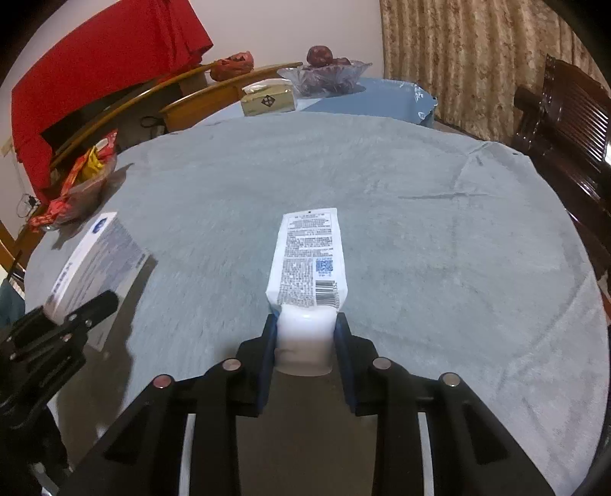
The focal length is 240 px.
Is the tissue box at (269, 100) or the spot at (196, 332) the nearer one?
The spot at (196, 332)

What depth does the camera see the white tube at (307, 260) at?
0.148m

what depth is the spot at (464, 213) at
0.174m

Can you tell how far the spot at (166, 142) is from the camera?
0.482m

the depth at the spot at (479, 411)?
0.044m

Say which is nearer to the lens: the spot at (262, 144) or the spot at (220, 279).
The spot at (220, 279)

